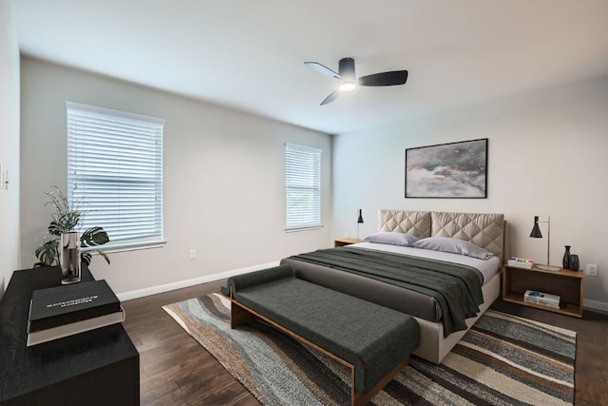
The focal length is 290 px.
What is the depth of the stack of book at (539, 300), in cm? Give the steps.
Edge pixels: (523, 295), (559, 302)
True size ~ 40.3 cm
Apparent size = sqrt((559 - 523)**2 + (302 - 295)**2) = 37 px
Distance = focal length * true size / apparent size = 290 * 40.3 / 37 = 315.9 cm
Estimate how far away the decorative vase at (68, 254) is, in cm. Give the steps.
Edge pixels: (69, 232), (70, 283)
True size ~ 28.1 cm
Apparent size = sqrt((70 - 69)**2 + (283 - 232)**2) = 51 px
Distance = focal length * true size / apparent size = 290 * 28.1 / 51 = 159.8 cm
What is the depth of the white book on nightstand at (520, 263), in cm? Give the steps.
Edge pixels: (507, 261), (533, 264)
True size ~ 30.2 cm
Apparent size = sqrt((533 - 507)**2 + (264 - 261)**2) = 26 px
Distance = focal length * true size / apparent size = 290 * 30.2 / 26 = 336.8 cm
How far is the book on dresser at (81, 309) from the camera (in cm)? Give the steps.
Edge pixels: (26, 330), (121, 305)
True size ~ 33.0 cm
Apparent size = sqrt((121 - 26)**2 + (330 - 305)**2) = 98 px
Distance = focal length * true size / apparent size = 290 * 33.0 / 98 = 97.7 cm
